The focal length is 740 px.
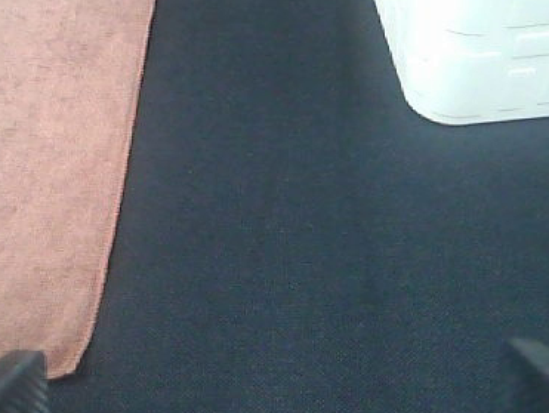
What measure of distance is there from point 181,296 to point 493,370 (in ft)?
0.511

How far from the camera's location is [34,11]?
1.739ft

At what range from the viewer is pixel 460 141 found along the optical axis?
0.425 metres

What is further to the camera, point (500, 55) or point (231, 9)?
point (231, 9)

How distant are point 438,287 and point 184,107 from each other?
0.635 ft

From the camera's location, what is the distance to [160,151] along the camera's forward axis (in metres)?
0.437

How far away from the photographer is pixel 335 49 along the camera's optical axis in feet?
1.587

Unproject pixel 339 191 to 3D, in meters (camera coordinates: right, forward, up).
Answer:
(0.036, 0.410, 0.008)

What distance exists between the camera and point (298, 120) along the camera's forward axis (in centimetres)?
44.6

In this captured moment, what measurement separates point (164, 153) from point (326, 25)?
14.8cm

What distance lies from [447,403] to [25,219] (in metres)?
0.249

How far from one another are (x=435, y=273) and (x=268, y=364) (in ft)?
0.316

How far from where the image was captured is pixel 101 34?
20.29 inches

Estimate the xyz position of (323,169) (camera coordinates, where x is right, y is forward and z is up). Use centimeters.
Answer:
(2.8, 42.1, 2.1)

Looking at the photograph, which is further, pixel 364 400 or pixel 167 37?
pixel 167 37

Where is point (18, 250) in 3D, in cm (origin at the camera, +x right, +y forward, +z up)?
(-14.1, 40.8, -2.4)

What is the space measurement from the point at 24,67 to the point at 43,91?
2.8 centimetres

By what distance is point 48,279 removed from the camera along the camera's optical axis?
39.8cm

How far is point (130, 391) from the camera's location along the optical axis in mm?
352

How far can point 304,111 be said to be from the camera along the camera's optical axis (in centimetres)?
45.1
